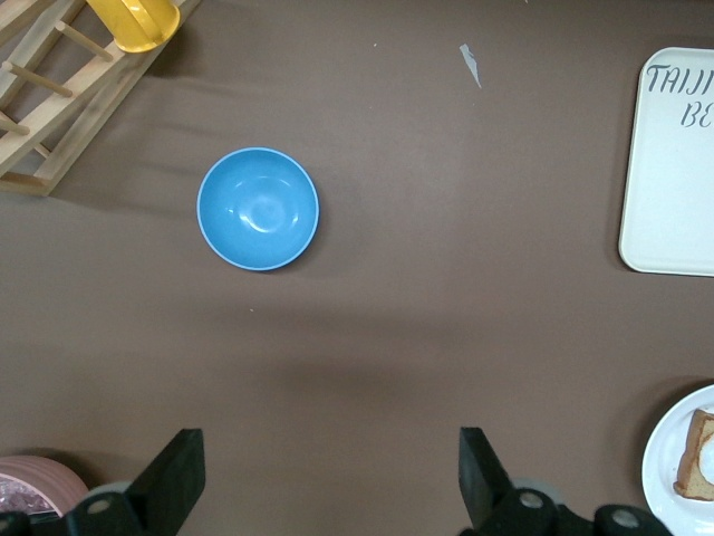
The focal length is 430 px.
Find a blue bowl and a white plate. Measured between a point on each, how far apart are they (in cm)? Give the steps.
Blue bowl: pixel (257, 206), depth ≈ 51.0 cm
White plate: pixel (667, 212), depth ≈ 52.6 cm
Gap in the image plane ≈ 50.0 cm
Depth gap = 52.6 - 51.0 = 1.6 cm
Straight-line distance = sqrt(gap in the image plane^2 + depth gap^2) = sqrt(50.0^2 + 1.6^2) = 50.0 cm
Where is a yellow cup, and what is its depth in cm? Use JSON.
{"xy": [140, 25], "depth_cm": 40.9}
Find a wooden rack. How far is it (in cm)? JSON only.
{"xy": [97, 88], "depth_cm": 45.8}
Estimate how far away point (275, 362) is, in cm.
54.4
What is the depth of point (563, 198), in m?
0.526
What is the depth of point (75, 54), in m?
0.504
